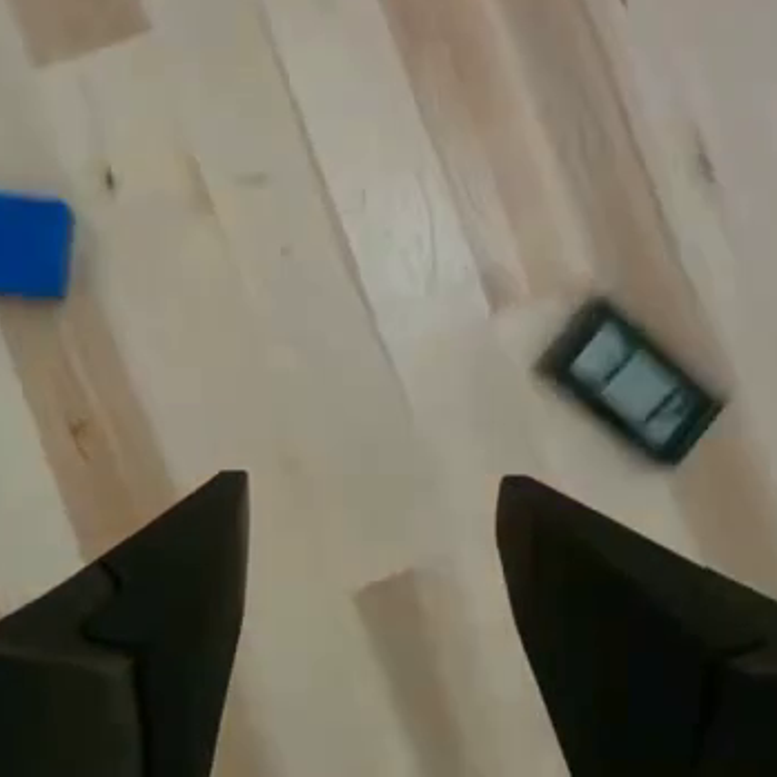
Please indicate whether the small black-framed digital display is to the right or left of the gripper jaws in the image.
Right.
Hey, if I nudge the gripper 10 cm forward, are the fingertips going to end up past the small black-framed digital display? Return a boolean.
False
